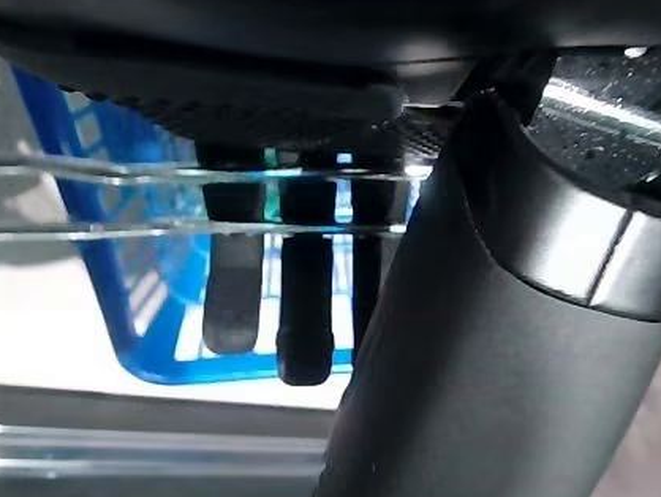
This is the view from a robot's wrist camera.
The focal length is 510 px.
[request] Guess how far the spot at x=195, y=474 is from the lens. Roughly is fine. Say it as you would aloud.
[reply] Sixty-eight centimetres.
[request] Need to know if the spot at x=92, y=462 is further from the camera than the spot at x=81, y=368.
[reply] No.
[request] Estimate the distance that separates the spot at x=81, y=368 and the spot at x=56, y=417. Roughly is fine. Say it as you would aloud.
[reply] Seven centimetres.
